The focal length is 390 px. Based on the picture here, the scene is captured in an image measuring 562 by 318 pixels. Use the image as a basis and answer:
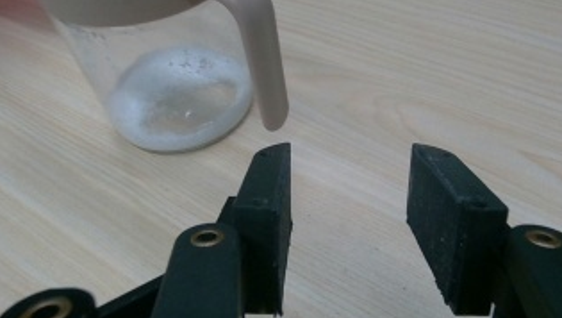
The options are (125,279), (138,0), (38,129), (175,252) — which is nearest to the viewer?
(175,252)

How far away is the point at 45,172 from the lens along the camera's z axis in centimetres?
20.8

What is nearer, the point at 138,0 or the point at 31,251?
the point at 138,0

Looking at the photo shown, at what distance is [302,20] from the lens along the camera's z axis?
0.281 meters

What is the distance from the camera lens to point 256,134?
0.213 m

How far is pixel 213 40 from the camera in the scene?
6.78 inches

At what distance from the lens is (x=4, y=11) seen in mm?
315

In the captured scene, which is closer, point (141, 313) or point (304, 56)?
point (141, 313)

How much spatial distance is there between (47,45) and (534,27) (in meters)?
0.343

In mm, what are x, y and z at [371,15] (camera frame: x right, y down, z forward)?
(68, -107, 280)

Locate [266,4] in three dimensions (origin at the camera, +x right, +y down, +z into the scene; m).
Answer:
(-0.005, -0.057, 0.144)

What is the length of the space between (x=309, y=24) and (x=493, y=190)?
17.0 cm

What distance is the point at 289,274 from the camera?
162mm

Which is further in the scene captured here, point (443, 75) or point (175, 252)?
point (443, 75)

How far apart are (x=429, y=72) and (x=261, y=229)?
0.200 meters

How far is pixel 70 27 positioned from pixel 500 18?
0.886 ft

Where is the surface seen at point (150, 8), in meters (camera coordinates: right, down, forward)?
(-0.048, -0.057, 0.148)

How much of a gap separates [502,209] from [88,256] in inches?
6.56

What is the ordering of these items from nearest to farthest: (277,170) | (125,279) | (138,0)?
(277,170) < (138,0) < (125,279)

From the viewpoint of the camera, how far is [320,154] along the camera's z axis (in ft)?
0.658

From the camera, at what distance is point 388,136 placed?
20.4 cm

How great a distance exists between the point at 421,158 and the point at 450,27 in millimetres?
216

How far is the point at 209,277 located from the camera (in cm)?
6.1
